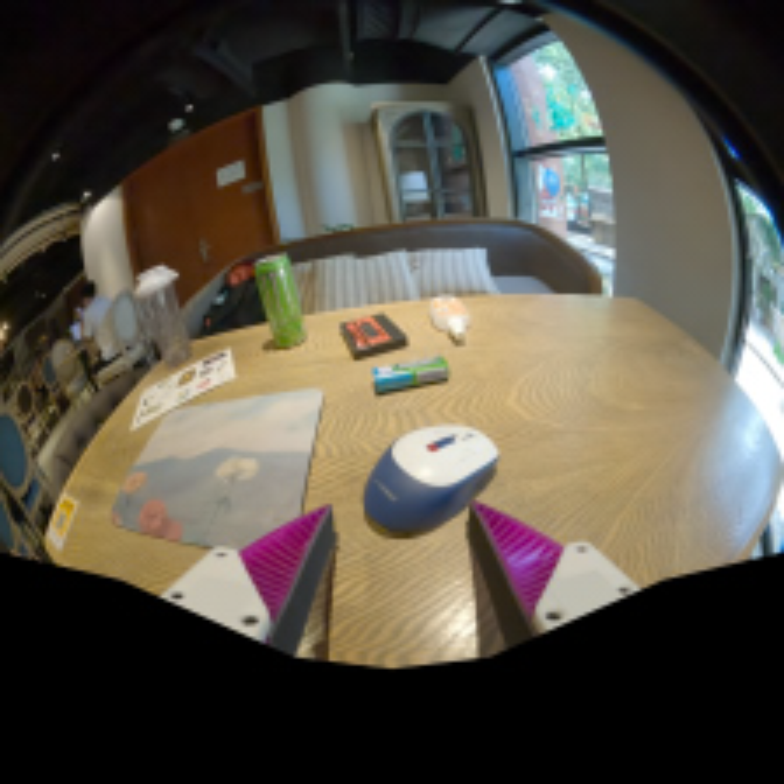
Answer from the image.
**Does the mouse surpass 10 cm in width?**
No.

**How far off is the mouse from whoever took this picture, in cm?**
20

